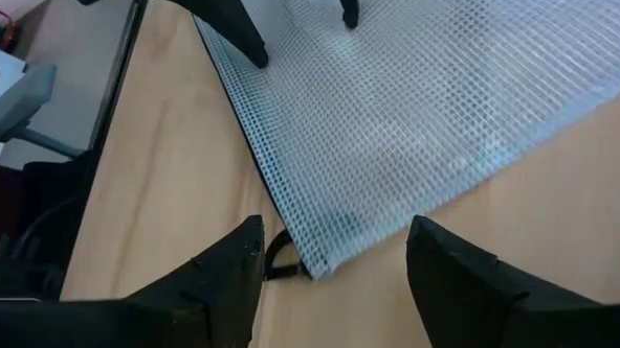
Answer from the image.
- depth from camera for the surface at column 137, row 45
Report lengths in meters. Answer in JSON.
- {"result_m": 0.318}
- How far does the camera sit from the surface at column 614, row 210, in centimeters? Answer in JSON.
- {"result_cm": 11.1}
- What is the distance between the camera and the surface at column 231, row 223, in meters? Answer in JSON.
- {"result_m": 0.193}
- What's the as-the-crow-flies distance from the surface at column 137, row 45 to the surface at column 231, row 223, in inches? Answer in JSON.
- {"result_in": 9.0}
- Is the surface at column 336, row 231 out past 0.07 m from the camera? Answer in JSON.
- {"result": true}
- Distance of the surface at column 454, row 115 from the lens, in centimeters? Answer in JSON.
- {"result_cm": 14.8}
